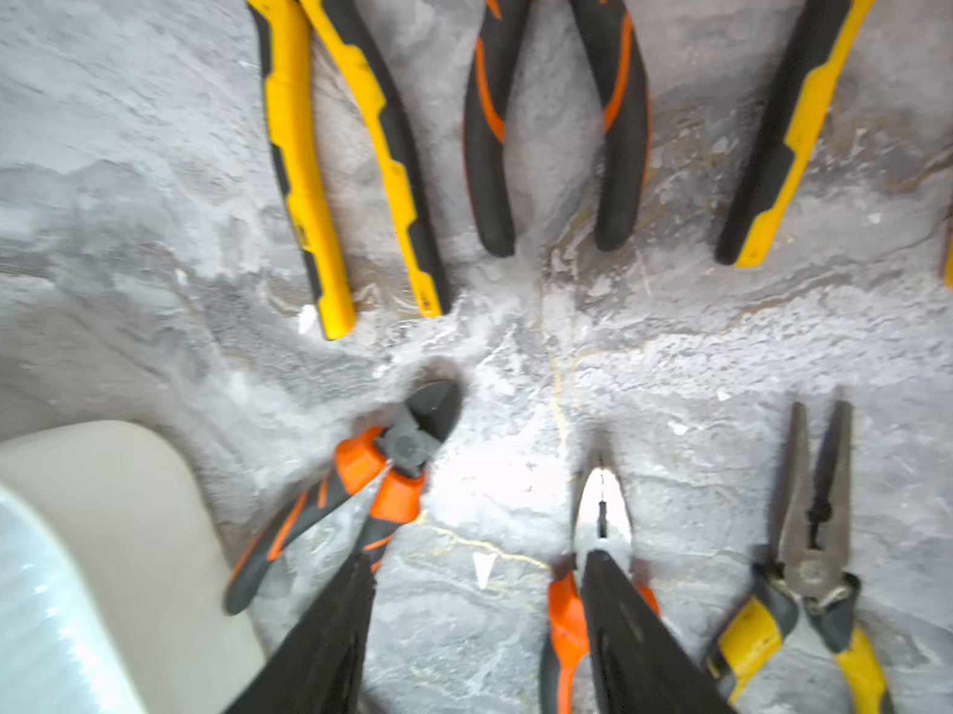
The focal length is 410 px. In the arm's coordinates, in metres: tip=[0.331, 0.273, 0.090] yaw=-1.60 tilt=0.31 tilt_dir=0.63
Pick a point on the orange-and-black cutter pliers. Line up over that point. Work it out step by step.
Orange-and-black cutter pliers: at (401, 446)
Spot straight below the gripper: (522, 432)
Gap right in the image: about -0.047 m
Gap up in the image: about -0.003 m
Image right, in the arm's axes = (cos(yaw), sin(yaw)) = (cos(-1.60), sin(-1.60)) = (-0.029, -1.000)
Image up, in the arm's axes = (-sin(yaw), cos(yaw)) = (1.000, -0.029)
Move = gap right * image right + gap up * image up = -0.047 * (-0.029, -1.000) + (-0.003) * (1.000, -0.029) = (-0.002, 0.047) m
Target = tip + move = (0.331, 0.273) + (-0.002, 0.047) = (0.329, 0.320) m
Distance to move = sqrt((-0.002)^2 + 0.047^2) = 0.047 m
Lined up already (within 0.02 m)? 0.047 >= 0.02, so no
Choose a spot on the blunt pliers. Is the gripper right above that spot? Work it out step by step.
Blunt pliers: at (292, 10)
Spot straight below the gripper: (522, 432)
Gap right in the image: about -0.078 m
Gap up in the image: about 0.143 m
Image right, in the arm's axes = (cos(yaw), sin(yaw)) = (cos(-1.60), sin(-1.60)) = (-0.029, -1.000)
Image up, in the arm's axes = (-sin(yaw), cos(yaw)) = (1.000, -0.029)
Move = gap right * image right + gap up * image up = -0.078 * (-0.029, -1.000) + 0.143 * (1.000, -0.029) = (0.145, 0.074) m
Target = tip + move = (0.331, 0.273) + (0.145, 0.074) = (0.476, 0.347) m
Distance to move = sqrt(0.145^2 + 0.074^2) = 0.163 m
Lined up (within 0.02 m)? 0.163 >= 0.02, so no
